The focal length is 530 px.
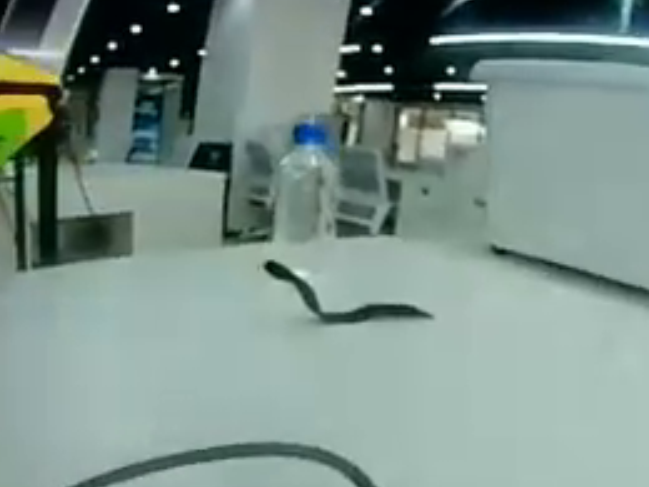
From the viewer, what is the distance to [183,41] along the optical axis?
5.258 meters

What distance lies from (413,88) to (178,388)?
5272mm

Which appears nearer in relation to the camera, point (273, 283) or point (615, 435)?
point (615, 435)

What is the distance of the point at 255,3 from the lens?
4.605m

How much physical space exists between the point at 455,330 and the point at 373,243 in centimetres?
36.6

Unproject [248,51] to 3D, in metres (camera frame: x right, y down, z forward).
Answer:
(-0.773, -1.782, 4.664)

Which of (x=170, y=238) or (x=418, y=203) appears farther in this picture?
(x=418, y=203)

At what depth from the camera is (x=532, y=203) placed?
666 mm

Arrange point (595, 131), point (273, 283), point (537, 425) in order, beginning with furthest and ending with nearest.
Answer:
point (595, 131) > point (273, 283) > point (537, 425)

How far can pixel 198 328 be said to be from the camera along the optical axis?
0.348 meters

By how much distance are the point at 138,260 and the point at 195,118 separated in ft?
16.384

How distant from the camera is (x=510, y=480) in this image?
18.3 cm

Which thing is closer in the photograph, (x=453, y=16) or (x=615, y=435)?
(x=615, y=435)

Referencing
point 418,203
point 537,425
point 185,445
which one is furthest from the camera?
point 418,203

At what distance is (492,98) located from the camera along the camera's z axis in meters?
0.692

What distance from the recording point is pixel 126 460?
19.0 centimetres

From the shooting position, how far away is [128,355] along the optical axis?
0.973 feet

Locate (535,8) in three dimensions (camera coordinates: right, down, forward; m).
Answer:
(1.819, -2.343, 4.442)

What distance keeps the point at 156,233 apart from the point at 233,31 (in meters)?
3.461

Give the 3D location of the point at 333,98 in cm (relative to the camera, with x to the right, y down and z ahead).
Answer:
(3.3, -145.5, 520.4)

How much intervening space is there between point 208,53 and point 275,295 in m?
5.207

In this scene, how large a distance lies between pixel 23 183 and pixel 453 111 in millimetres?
4216

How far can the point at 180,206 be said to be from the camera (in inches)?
81.09
